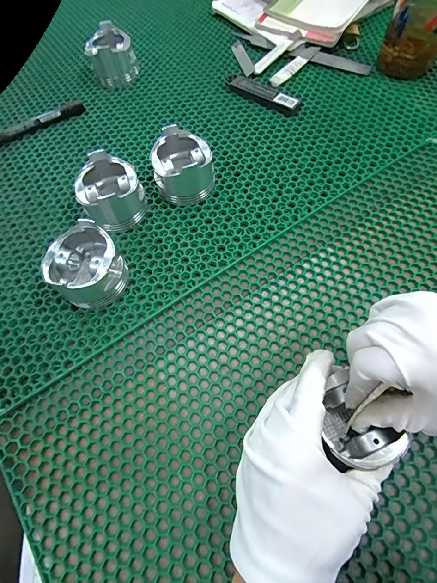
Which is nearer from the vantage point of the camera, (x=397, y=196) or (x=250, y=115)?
(x=397, y=196)

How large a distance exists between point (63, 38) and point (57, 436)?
2.243 ft

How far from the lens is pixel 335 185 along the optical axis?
0.385 meters

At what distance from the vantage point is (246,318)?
0.319 m

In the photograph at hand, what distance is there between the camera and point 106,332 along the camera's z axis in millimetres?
316

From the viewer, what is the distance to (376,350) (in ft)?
0.645

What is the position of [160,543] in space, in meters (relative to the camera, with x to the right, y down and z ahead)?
(-0.045, 0.197, 0.239)

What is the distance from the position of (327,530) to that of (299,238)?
0.268 metres

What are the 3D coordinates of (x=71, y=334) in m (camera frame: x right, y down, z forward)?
(-0.151, 0.044, 0.318)

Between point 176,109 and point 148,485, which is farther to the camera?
point 176,109

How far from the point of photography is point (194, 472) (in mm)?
259

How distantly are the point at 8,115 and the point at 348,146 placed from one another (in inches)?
20.23

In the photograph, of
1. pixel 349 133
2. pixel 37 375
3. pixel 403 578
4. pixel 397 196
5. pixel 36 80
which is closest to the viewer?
pixel 403 578

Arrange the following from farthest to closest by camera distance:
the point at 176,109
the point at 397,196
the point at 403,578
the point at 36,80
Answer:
the point at 36,80 → the point at 176,109 → the point at 397,196 → the point at 403,578

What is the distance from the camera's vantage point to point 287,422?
0.688 ft

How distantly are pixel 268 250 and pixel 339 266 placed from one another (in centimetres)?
7.9

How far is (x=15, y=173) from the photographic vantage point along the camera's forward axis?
431 millimetres

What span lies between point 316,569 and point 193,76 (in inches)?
24.02

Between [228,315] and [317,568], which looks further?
[228,315]

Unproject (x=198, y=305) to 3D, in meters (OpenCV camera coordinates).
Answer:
(-0.021, 0.015, 0.325)

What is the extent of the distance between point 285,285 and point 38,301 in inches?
10.58

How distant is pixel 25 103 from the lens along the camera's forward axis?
1.639 ft

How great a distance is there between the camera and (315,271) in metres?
0.338
